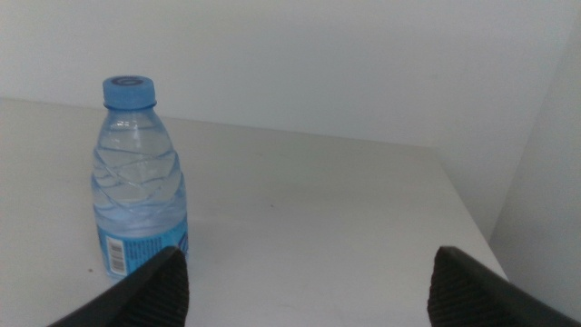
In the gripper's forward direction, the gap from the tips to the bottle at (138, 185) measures 16 cm.
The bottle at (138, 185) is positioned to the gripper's left.
